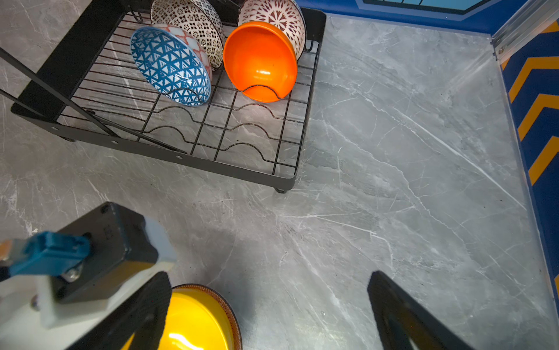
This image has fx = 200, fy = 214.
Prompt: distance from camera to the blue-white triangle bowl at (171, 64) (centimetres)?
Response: roughly 31.7 centimetres

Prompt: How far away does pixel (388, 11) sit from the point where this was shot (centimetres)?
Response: roughly 43.3 centimetres

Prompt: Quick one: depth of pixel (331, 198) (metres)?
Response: roughly 0.300 metres

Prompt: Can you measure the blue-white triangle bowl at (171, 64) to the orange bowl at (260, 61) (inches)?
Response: roughly 5.6 inches

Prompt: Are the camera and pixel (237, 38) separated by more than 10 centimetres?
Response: yes

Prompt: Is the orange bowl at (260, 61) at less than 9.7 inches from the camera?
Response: no

